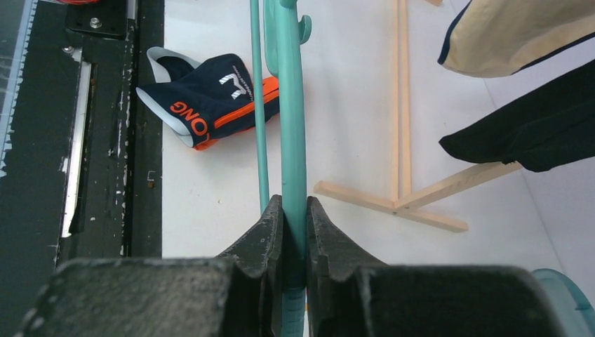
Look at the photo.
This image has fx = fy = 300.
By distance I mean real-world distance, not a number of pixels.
the spot at (418, 236) → the spot at (386, 208) length - 7.8 cm.
the spot at (418, 236) range from camera - 48.7 cm.
which farther the spot at (230, 113) or the spot at (386, 208) - The spot at (386, 208).
closer: the spot at (378, 20) or the spot at (534, 102) - The spot at (534, 102).
camera range to the spot at (422, 103) - 61.2 cm.
the spot at (170, 225) camera distance - 36.9 cm.
straight-line distance the spot at (422, 103) to the spot at (534, 102) - 34.3 cm.
